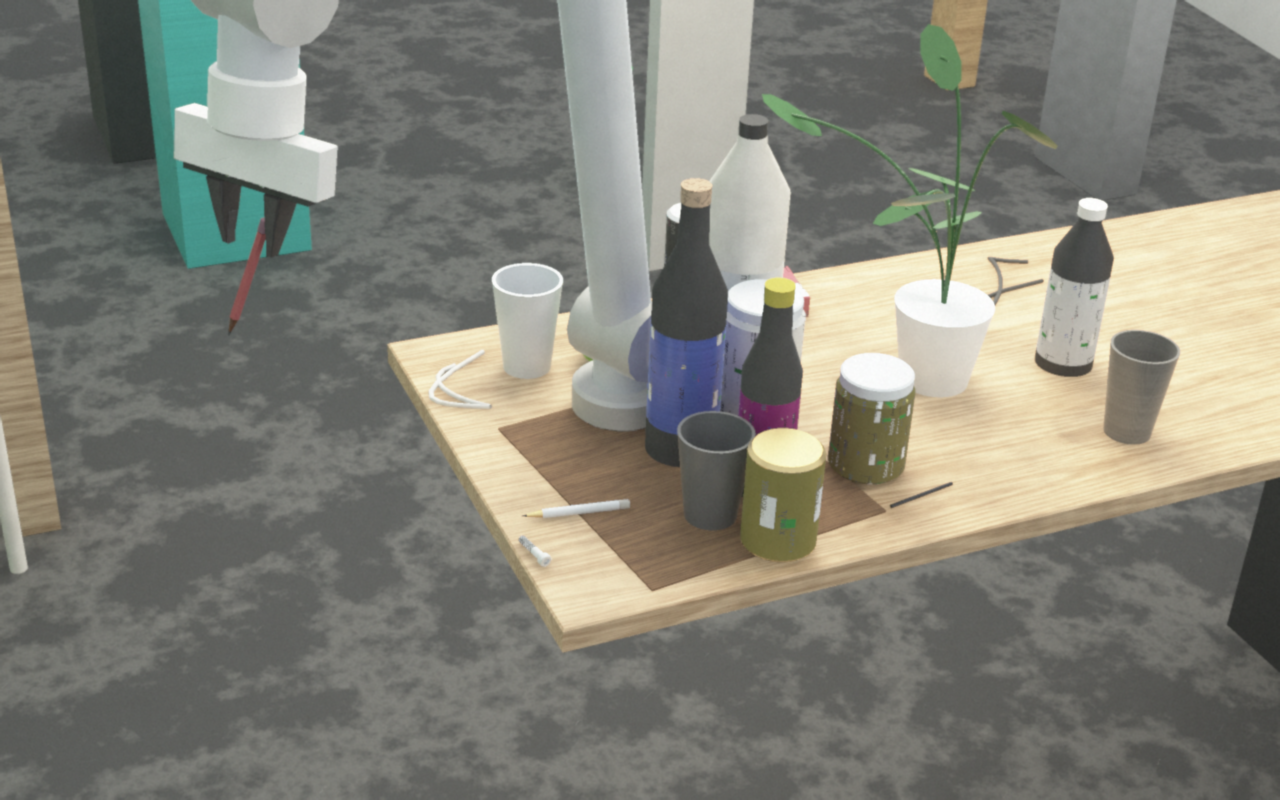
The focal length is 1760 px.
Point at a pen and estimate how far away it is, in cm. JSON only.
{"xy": [580, 509], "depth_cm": 173.6}
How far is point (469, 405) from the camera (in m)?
1.902
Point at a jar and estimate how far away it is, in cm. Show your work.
Pixel: (871, 418)
Endpoints: (863, 483), (879, 354)
Size in the image = sqrt((879 - 863)**2 + (483 - 354)**2) = 130 px
Actual size ~ 13.2 cm
Depth = focal length * actual size / size in the image = 1760 * 13.2 / 130 = 178.7 cm
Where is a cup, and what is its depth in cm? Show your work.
Pixel: (1137, 383)
Endpoints: (1114, 440), (1150, 331)
Size in the image = sqrt((1150 - 1114)**2 + (440 - 331)**2) = 115 px
Actual size ~ 12.3 cm
Depth = focal length * actual size / size in the image = 1760 * 12.3 / 115 = 188.2 cm
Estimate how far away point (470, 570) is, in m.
3.017
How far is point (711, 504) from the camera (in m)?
1.706
